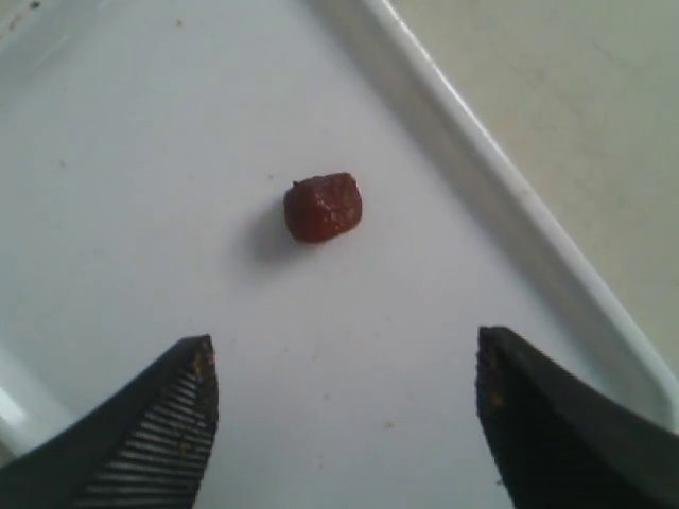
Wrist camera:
**The spot at (589, 218) — depth?**
In camera coordinates, the spot at (589, 218) has a depth of 7.3 in.

**Depth estimate for the spot at (491, 352), please.**
The spot at (491, 352) is at a depth of 4.3 in.

**Is the spot at (308, 323) less than 3.2 in from the camera?**
No.

**What depth would a depth sensor at the camera report for the spot at (340, 270)?**
The distance between the lens and the spot at (340, 270) is 7.2 in.

**distance from the spot at (491, 352) to the spot at (578, 354)?**
The Euclidean distance from the spot at (491, 352) to the spot at (578, 354) measures 4.0 in.

**depth of the spot at (578, 354)**
The distance between the camera and the spot at (578, 354) comes out to 7.5 in.

